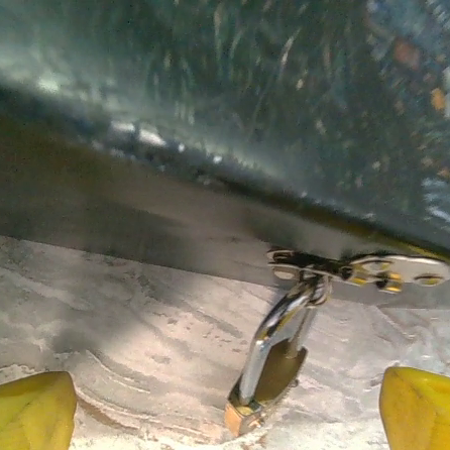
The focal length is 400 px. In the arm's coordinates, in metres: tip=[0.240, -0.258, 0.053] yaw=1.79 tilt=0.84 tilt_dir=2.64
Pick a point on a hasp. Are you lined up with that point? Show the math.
Hasp: at (366, 270)
Spot straight below the gripper: (153, 370)
Gap right in the picture ≈ 0.004 m
Gap up in the picture ≈ 0.026 m
Picture right, in the arm's axes = (cos(yaw), sin(yaw)) = (cos(1.79), sin(1.79)) = (-0.217, 0.976)
Picture up, in the arm's axes = (-sin(yaw), cos(yaw)) = (-0.976, -0.217)
Move = gap right · picture right + gap up · picture up = 0.004 · (-0.217, 0.976) + 0.026 · (-0.976, -0.217) = (-0.026, -0.002) m
Target = tip + move = (0.240, -0.258) + (-0.026, -0.002) = (0.214, -0.260) m
Distance to move = √((-0.026)² + (-0.002)²) = 0.026 m
Lined up (within 0.02 m)? 0.026 ≥ 0.02, so no
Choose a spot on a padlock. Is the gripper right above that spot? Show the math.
Padlock: at (267, 381)
Spot straight below the gripper: (153, 370)
Gap right in the picture ≈ 0.025 m
Gap up in the picture ≈ -0.003 m
Picture right, in the arm's axes = (cos(yaw), sin(yaw)) = (cos(1.79), sin(1.79)) = (-0.217, 0.976)
Picture up, in the arm's axes = (-sin(yaw), cos(yaw)) = (-0.976, -0.217)
Move = gap right · picture right + gap up · picture up = 0.025 · (-0.217, 0.976) + (-0.003) · (-0.976, -0.217) = (-0.002, 0.025) m
Target = tip + move = (0.240, -0.258) + (-0.002, 0.025) = (0.238, -0.233) m
Distance to move = √((-0.002)² + 0.025²) = 0.025 m
Lined up (within 0.02 m)? 0.025 ≥ 0.02, so no
